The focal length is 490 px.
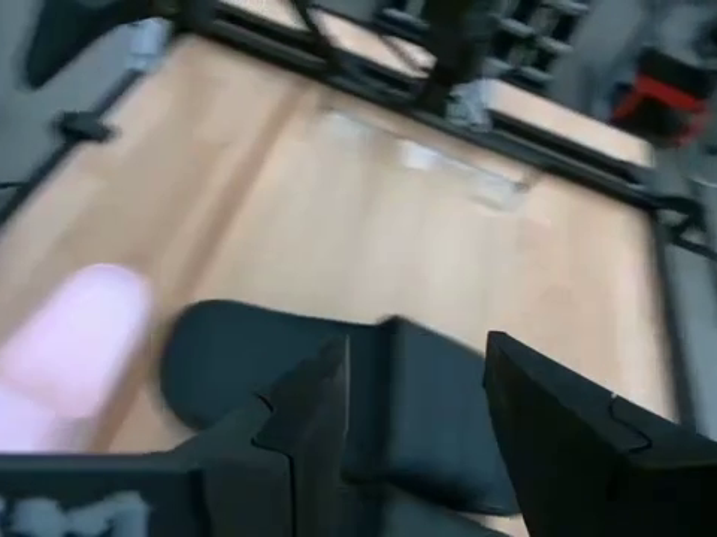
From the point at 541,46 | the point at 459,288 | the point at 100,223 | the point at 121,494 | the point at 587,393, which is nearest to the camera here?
the point at 121,494

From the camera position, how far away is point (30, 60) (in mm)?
243

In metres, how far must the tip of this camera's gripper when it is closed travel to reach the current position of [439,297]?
0.444

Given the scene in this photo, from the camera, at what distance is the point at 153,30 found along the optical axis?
0.601m

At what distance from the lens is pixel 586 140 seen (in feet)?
2.573

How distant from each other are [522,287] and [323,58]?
0.403 metres

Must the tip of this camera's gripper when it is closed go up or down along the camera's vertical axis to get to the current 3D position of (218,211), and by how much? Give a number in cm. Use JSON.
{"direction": "up", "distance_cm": 8.2}

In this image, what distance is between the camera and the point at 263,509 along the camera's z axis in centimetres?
4.9

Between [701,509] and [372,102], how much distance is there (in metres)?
0.706

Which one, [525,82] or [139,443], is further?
[525,82]

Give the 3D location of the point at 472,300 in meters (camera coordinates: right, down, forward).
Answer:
(0.132, 0.037, 0.556)

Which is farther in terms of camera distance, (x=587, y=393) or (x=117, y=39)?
(x=117, y=39)

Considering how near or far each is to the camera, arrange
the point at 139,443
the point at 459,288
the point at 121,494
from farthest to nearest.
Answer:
the point at 459,288, the point at 139,443, the point at 121,494

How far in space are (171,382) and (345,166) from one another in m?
0.336

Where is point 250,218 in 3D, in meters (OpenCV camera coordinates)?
(-0.119, -0.055, 0.538)

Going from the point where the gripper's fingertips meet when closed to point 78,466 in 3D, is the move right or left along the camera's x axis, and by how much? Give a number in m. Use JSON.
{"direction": "left", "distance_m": 0.033}

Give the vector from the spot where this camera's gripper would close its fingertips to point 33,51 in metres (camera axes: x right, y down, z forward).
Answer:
(-0.175, -0.127, 0.135)

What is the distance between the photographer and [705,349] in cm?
182.1

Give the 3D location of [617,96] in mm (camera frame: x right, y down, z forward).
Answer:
(1301, -866, 2397)

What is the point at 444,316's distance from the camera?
53.3cm

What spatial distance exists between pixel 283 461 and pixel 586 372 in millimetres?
561

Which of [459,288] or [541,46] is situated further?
[541,46]

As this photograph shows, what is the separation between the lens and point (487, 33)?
598 millimetres

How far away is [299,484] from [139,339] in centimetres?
42.2

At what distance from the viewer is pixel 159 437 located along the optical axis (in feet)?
1.310

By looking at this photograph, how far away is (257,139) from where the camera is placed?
604 mm

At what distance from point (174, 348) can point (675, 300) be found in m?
0.604
